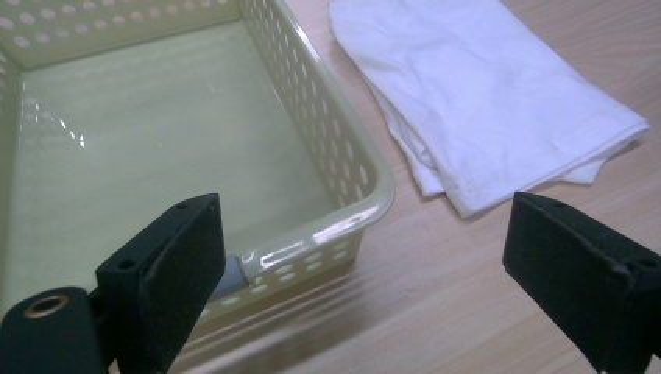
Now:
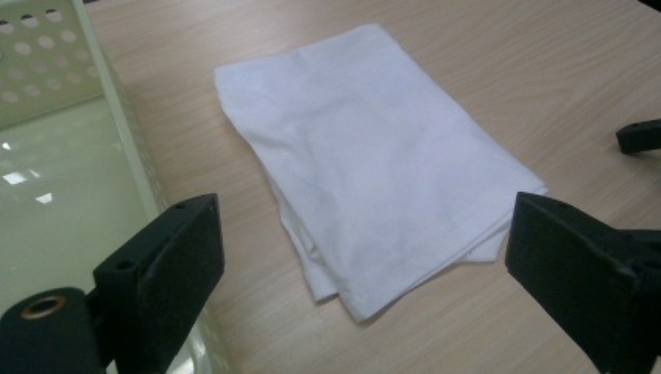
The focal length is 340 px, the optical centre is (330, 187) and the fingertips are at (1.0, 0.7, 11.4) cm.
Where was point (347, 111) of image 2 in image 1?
[449, 49]
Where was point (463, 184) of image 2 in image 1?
[562, 115]
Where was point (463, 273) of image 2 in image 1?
[560, 191]
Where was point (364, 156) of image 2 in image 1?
[466, 85]
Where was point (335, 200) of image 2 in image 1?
[442, 116]
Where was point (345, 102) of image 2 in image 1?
[447, 40]
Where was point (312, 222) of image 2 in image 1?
[423, 128]
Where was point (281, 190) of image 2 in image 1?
[392, 104]
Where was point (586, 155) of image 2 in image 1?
out of view
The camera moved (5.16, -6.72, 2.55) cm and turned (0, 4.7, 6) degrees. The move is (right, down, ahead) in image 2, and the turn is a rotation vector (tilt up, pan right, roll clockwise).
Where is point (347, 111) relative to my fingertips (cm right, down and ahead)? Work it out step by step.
Match in image 1: (449, 49)
Lens distortion: small
Corrected for the turn = (449, 49) rotated by (0, -4.7, -6) degrees = (404, 42)
Shift in y = 42 - 111 = -69 px
Pixels from centre = 42 - 187 = -145 px
Depth = (focal length * move down - pixels from centre * move ahead) / shift = (340 * (-6.72) - (-145) * 2.55) / (-69) = (-2284.8 - (-369.75)) / (-69) = -1915.05 / (-69) = 27.8 cm
Right of the camera = (x - centre x) * depth / focal length = (347 - 330) * 27.8 / 340 = 1.4 cm
Down from the camera = (y - centre y) * depth / focal length = (111 - 187) * 27.8 / 340 = -6.2 cm
From the fingertips = (right, down, depth) - fingertips = (1.4, -6.2, 27.8) - (1.0, 0.7, 11.4) = (0.4, -6.9, 16.4) cm
Would the fingertips close on that exact spot? no
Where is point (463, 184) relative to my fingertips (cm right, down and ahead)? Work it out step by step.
Match in image 1: (562, 115)
Lens distortion: small
Corrected for the turn = (562, 115) rotated by (0, -4.7, -6) degrees = (515, 97)
Shift in y = 97 - 184 = -87 px
Pixels from centre = 97 - 187 = -90 px
Depth = (focal length * move down - pixels from centre * move ahead) / shift = (340 * (-6.72) - (-90) * 2.55) / (-87) = (-2284.8 - (-229.5)) / (-87) = -2055.3 / (-87) = 23.6 cm
Right of the camera = (x - centre x) * depth / focal length = (463 - 330) * 23.6 / 340 = 9.2 cm
Down from the camera = (y - centre y) * depth / focal length = (184 - 187) * 23.6 / 340 = -0.2 cm
From the fingertips = (right, down, depth) - fingertips = (9.2, -0.2, 23.6) - (1.0, 0.7, 11.4) = (8.2, -0.9, 12.2) cm
Would the fingertips close on that exact spot? no
